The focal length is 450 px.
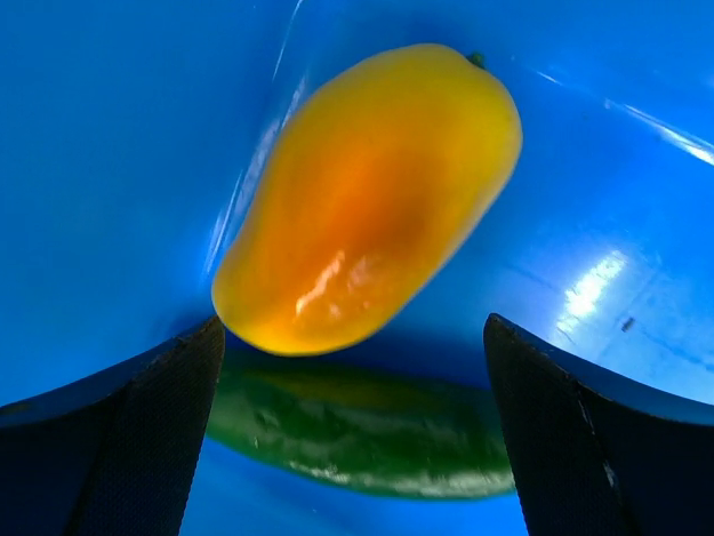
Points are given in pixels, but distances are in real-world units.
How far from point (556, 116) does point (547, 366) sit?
3.52 inches

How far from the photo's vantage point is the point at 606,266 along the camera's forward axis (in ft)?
0.528

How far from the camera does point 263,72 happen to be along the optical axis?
0.525 ft

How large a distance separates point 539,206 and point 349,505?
0.171 meters

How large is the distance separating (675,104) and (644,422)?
0.385 ft

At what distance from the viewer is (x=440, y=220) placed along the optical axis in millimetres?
128

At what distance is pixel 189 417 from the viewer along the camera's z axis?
0.119m

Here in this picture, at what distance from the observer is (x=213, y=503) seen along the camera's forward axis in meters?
0.231

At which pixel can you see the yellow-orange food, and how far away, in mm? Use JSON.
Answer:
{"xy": [371, 194], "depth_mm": 125}

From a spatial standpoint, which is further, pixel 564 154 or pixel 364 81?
pixel 564 154

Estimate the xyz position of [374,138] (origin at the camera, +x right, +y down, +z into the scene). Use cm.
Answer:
(0.5, -3.6, 12.3)

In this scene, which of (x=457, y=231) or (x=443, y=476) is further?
(x=443, y=476)

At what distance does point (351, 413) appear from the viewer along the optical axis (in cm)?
17.4

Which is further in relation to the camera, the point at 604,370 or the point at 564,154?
the point at 564,154

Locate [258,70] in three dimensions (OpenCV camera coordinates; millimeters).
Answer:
(-36, -72, 160)

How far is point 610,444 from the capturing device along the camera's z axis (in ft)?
0.251

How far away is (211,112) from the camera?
16.8cm

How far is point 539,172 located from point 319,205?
0.262 feet
